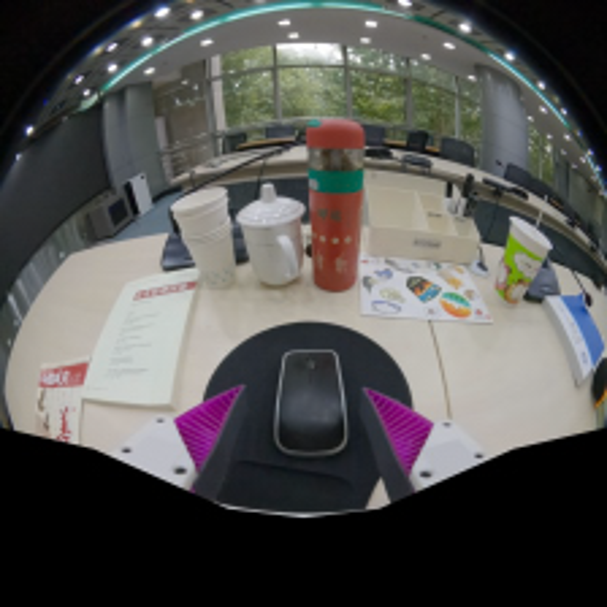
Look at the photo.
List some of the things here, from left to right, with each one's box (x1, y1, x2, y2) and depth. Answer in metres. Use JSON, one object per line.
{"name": "white paper booklet", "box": [84, 268, 198, 406], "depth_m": 0.252}
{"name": "black mouse pad", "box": [160, 225, 249, 271], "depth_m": 0.402}
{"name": "white paper cup", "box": [171, 187, 228, 236], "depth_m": 0.260}
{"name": "white paper cup", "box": [182, 230, 236, 290], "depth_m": 0.315}
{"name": "black mouse pad", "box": [203, 322, 412, 512], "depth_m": 0.156}
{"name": "white lidded mug", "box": [236, 184, 306, 285], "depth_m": 0.265}
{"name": "black computer mouse", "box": [274, 350, 347, 458], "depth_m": 0.183}
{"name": "red thermos bottle", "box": [306, 119, 366, 293], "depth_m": 0.204}
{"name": "sticker sheet", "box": [358, 255, 493, 322], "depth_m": 0.335}
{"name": "beige desk organizer", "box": [366, 184, 480, 263], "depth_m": 0.398}

